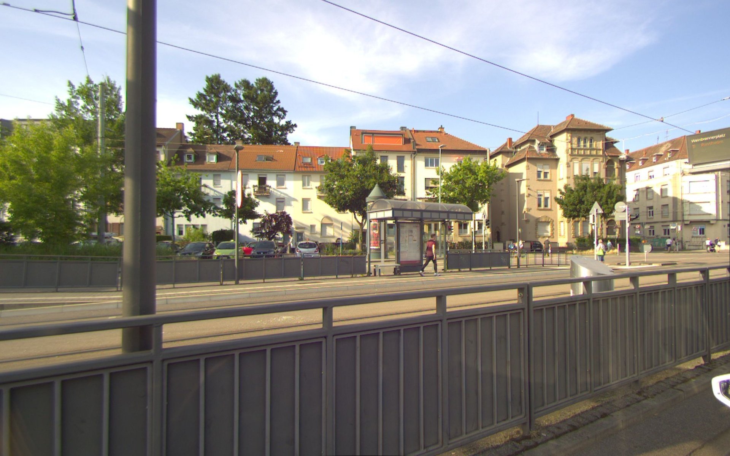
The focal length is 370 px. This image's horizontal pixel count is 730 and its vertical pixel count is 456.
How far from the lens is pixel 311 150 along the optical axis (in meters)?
51.5

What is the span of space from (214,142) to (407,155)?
26.3 m

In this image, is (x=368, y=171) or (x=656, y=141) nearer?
(x=368, y=171)

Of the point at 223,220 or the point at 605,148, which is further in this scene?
the point at 605,148

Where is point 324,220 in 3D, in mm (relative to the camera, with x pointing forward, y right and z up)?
(48590, -5634, 1289)

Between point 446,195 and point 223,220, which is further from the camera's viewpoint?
point 223,220

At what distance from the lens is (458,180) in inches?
1643

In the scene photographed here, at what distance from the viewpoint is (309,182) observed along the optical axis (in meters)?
48.3

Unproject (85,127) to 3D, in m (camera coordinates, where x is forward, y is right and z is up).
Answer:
(35.17, -26.50, 9.35)

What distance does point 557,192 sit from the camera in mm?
51484

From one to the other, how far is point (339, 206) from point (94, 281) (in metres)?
29.9

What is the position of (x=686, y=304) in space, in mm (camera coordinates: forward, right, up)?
(3720, 3165, -703)

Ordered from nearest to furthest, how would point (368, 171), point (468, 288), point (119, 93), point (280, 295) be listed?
point (119, 93) → point (280, 295) → point (468, 288) → point (368, 171)

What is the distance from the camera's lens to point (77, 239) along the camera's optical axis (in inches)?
832

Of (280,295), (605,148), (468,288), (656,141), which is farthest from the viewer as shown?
(656,141)

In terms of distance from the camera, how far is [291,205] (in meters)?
48.0

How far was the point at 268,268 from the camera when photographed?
1343 cm

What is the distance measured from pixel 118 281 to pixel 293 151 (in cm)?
4132

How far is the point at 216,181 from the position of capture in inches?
1864

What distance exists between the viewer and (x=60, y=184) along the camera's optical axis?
19.7 metres

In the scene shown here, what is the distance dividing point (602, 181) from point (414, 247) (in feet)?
116

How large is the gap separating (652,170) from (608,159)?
70.8 ft

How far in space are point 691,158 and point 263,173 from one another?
45.1 metres
